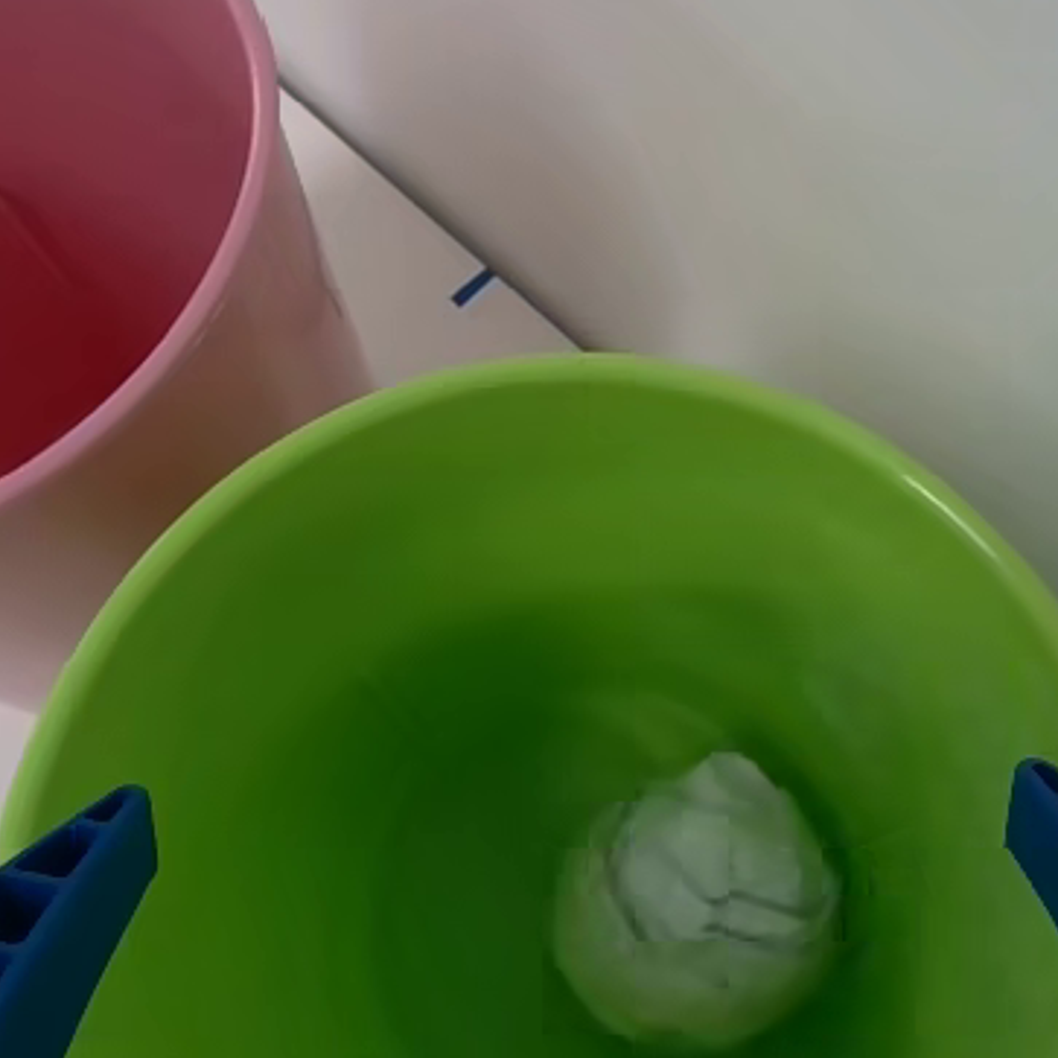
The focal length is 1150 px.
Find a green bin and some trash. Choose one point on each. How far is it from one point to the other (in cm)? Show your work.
Green bin: pixel (324, 534), depth ≈ 20.9 cm
Trash: pixel (700, 902), depth ≈ 27.0 cm
Gap across the image ≈ 11.7 cm
Depth gap = 27.0 - 20.9 = 6.1 cm
Total distance = sqrt(gap across the image^2 + depth gap^2) = sqrt(11.7^2 + 6.1^2) = 13.2 cm
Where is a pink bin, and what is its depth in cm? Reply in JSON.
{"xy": [68, 269], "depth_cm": 36.4}
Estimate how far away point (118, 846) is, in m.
0.123
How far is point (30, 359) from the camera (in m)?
0.378
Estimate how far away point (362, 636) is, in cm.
24.4
